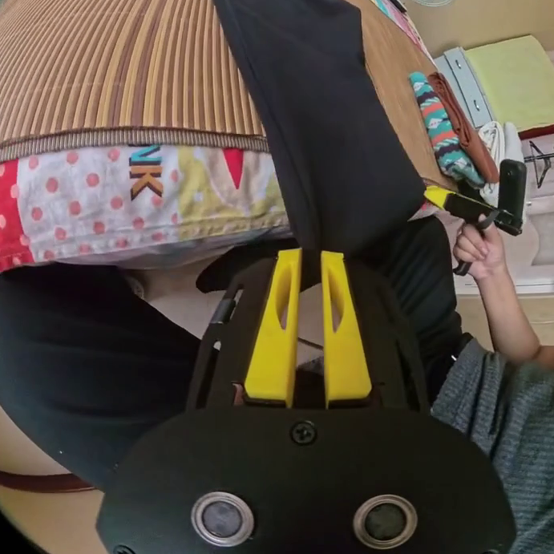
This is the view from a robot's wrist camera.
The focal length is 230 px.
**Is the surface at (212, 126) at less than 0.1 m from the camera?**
No

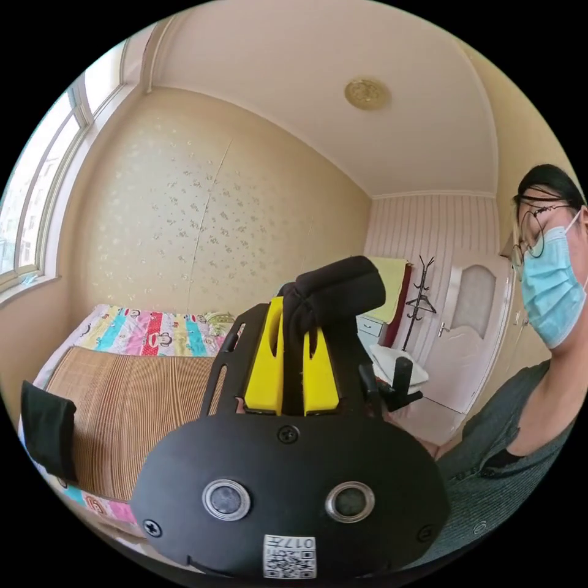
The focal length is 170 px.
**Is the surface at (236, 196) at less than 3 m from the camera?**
Yes

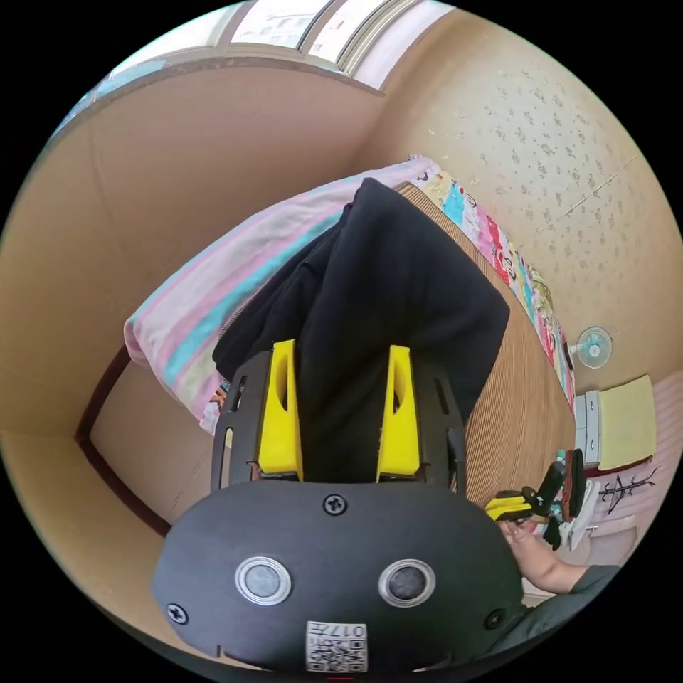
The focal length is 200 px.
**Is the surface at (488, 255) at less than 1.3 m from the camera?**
Yes

